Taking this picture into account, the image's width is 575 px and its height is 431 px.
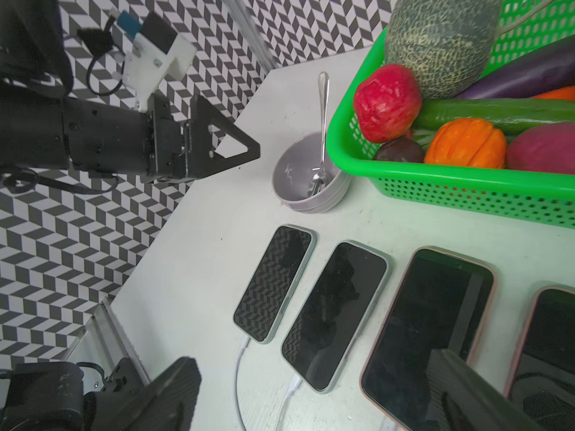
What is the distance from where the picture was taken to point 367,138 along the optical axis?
285 millimetres

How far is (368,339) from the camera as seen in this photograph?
243 mm

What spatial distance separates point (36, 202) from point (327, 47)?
673mm

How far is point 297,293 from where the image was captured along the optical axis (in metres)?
0.307

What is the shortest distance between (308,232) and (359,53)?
42.6 cm

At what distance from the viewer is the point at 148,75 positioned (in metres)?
0.234

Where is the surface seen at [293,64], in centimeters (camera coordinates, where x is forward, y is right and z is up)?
(68.0, 1.6, 39.2)

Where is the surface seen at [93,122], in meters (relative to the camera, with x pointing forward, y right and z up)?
(0.198, -0.158, 0.071)

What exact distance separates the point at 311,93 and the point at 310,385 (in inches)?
20.31

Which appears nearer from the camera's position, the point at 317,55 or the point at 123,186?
the point at 123,186

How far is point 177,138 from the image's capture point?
0.708ft

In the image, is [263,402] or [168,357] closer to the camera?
[263,402]

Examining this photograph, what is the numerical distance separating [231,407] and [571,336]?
1.041ft

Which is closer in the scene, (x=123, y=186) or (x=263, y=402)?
(x=263, y=402)

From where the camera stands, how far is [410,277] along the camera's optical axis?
0.796 feet

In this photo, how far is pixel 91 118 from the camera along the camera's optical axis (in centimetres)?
19.7

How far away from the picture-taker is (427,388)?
0.197m

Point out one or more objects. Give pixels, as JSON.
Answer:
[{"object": "white charging cable", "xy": [237, 377]}]
